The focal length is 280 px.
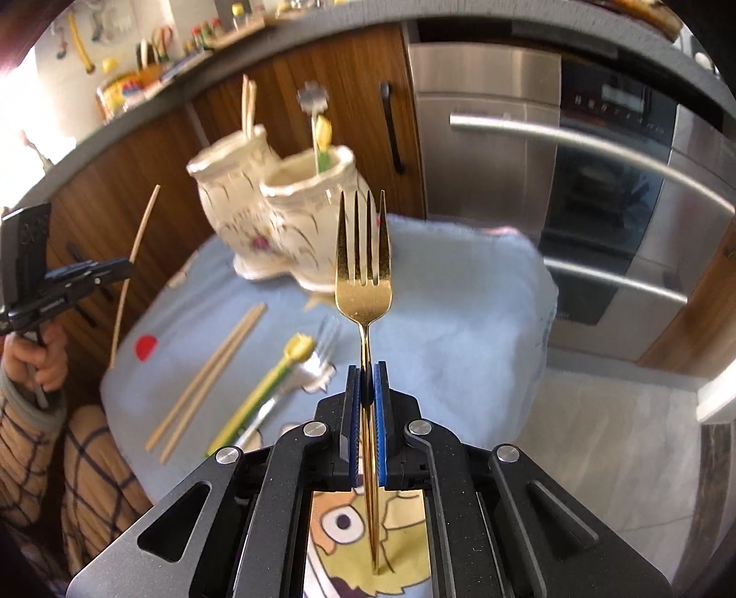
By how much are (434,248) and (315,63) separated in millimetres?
340

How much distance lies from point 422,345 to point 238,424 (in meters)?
0.160

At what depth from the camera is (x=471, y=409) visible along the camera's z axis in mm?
177

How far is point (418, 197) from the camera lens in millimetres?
446

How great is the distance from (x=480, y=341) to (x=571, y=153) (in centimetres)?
31.3

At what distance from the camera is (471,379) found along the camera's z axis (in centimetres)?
19.1

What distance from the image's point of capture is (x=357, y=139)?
40.0cm

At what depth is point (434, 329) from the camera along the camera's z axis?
0.225 m

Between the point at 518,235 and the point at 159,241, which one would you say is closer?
the point at 518,235

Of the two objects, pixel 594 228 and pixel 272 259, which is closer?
pixel 272 259

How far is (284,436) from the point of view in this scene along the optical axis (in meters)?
0.075

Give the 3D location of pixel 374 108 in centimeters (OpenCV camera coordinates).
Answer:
(0.9, -29.0, 34.7)

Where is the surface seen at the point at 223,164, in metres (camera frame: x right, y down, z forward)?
(-0.121, -0.116, 0.193)

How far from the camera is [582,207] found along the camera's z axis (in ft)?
1.069

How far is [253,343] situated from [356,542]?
0.192 meters

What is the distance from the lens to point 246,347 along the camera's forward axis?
9.81 inches

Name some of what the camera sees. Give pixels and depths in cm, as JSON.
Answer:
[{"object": "yellow-handled utensil", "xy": [267, 391], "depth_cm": 21.2}, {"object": "yellow-tulip utensil", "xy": [322, 137], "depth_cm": 21.5}, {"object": "gold fork", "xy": [364, 300], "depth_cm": 12.6}, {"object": "holder", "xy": [295, 206], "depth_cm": 19.3}, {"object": "silver fork", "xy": [318, 364], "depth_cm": 22.6}, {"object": "blue cloth", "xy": [460, 330], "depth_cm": 21.9}]
